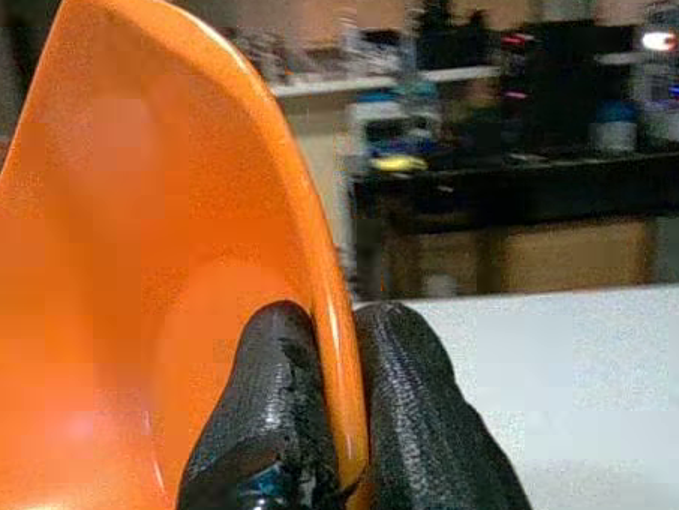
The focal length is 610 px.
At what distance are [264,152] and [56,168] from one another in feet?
0.27

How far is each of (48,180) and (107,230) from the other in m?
0.02

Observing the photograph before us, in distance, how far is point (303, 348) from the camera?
0.07m

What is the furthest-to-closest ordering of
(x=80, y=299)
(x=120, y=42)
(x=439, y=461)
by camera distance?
(x=80, y=299) → (x=120, y=42) → (x=439, y=461)

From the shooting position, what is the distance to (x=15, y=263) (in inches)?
6.66

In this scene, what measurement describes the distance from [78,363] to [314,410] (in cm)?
14.2

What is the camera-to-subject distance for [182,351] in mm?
168

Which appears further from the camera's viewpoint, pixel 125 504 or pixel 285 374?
pixel 125 504

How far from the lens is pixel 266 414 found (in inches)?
2.49

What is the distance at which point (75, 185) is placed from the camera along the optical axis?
15.3cm

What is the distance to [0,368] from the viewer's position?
178 mm

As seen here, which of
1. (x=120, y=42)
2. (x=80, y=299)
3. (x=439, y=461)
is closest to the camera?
(x=439, y=461)

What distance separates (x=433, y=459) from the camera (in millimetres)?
62

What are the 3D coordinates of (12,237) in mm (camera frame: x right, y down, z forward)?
(-93, -5, 165)

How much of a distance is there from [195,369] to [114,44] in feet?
0.29

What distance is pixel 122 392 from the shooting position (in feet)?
0.60

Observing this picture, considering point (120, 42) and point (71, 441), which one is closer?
point (120, 42)

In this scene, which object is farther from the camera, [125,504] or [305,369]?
[125,504]

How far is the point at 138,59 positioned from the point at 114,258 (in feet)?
0.23

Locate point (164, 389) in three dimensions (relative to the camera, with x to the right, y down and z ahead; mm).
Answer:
(-53, 40, 176)

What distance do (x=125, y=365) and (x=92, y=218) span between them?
0.05 meters

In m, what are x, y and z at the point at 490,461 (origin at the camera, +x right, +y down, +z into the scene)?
(0.016, 0.022, 0.064)

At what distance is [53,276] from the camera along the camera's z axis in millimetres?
173
